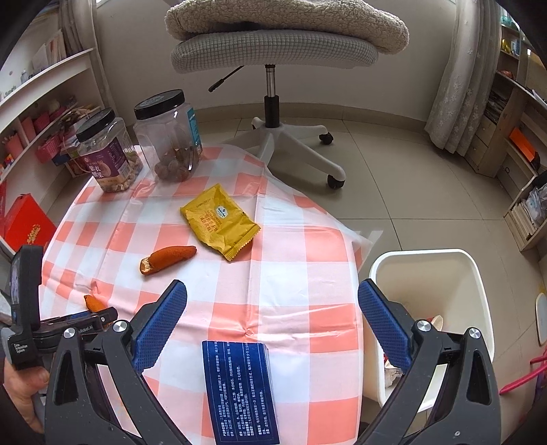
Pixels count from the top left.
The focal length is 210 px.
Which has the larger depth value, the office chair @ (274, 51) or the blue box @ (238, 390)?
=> The office chair
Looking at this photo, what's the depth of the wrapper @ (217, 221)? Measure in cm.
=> 28.9 cm
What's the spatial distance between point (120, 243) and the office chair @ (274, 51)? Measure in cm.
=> 42.6 cm
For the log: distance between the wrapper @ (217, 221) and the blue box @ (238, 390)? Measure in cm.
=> 21.6 cm
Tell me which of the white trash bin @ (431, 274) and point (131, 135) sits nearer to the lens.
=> The white trash bin @ (431, 274)
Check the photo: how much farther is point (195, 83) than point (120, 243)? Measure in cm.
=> 63.5 cm
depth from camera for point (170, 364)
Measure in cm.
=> 17.8 cm
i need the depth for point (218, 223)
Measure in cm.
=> 28.7 cm
